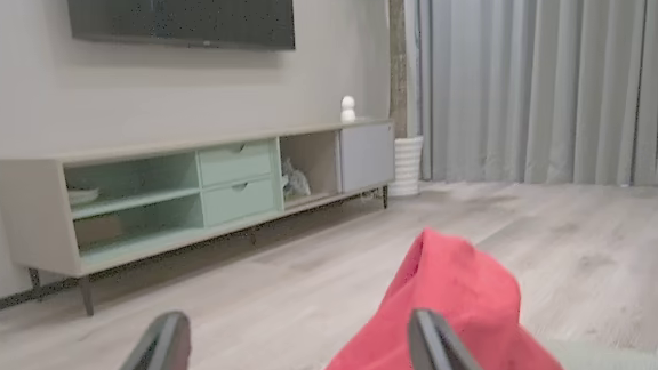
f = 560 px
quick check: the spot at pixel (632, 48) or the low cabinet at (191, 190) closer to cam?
low cabinet at (191, 190)

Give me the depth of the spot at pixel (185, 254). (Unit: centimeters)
244

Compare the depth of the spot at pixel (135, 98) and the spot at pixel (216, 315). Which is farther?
spot at pixel (135, 98)

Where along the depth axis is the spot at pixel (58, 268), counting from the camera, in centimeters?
170

